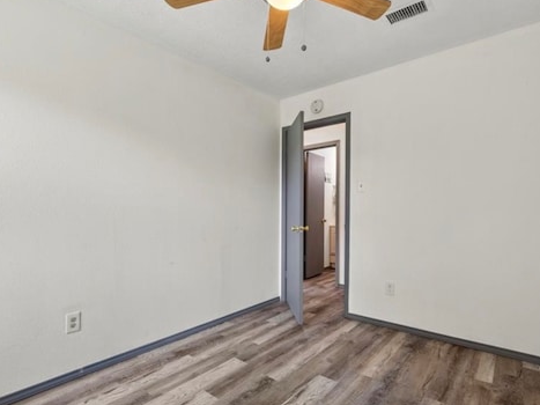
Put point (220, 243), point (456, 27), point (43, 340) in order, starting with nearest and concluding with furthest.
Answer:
point (43, 340) < point (456, 27) < point (220, 243)

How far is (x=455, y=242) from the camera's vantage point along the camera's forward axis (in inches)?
94.6

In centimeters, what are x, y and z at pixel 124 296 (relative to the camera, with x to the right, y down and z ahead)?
(-104, 67, 216)

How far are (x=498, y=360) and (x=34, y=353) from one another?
3034mm

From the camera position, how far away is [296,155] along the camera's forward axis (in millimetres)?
3030

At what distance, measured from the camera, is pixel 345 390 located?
1.81m

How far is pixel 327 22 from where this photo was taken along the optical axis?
2107mm

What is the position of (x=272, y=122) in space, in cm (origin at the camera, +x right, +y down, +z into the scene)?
(3, -91, 347)

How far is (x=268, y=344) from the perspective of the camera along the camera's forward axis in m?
2.43

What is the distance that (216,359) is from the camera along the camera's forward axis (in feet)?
7.19

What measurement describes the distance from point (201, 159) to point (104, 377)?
1751 millimetres

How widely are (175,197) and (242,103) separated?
1.24 meters

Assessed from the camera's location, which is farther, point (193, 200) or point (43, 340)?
point (193, 200)

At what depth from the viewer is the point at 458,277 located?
2.38 m

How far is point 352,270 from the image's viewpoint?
297 centimetres

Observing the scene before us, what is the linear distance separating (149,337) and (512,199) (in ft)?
9.37

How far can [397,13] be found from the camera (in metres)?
2.00

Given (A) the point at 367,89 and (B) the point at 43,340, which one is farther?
(A) the point at 367,89

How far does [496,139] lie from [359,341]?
1865 millimetres

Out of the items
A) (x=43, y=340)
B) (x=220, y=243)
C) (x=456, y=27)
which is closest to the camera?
(x=43, y=340)

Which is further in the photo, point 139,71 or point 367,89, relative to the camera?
point 367,89

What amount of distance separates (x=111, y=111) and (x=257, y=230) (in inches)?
68.6

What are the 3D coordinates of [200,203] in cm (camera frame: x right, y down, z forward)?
(-61, 1, 268)
